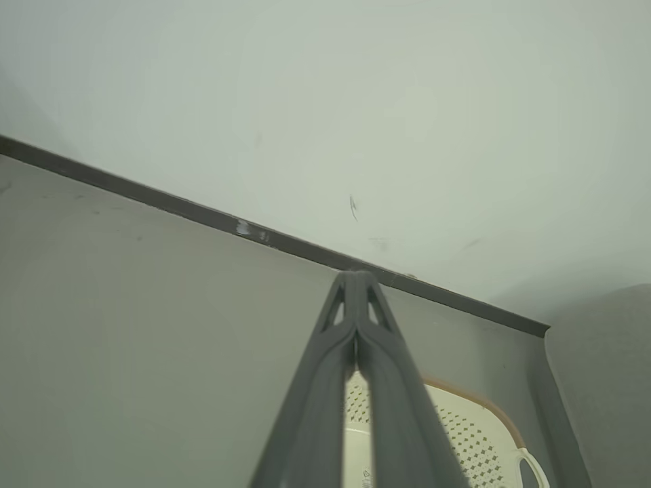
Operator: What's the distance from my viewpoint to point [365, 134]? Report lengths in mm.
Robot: 549 mm
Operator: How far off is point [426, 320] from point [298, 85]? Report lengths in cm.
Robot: 53.6 cm
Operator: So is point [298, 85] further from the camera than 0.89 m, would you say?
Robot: no
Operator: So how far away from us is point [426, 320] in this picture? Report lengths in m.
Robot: 0.722 m
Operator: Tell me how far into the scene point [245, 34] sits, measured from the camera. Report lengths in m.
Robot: 0.489 m
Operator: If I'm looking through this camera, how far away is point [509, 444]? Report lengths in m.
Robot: 0.423 m
